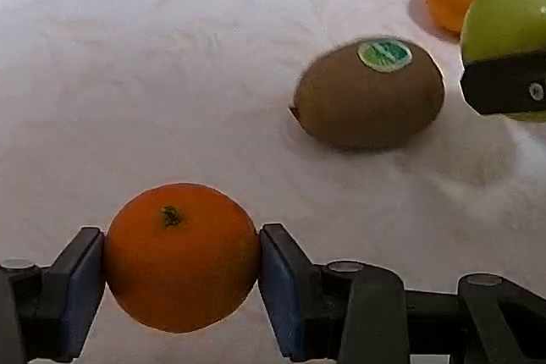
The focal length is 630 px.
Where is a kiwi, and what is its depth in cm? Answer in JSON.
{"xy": [368, 94], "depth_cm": 24.2}
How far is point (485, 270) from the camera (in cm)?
20.8
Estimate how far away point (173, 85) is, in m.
0.298
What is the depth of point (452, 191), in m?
0.239
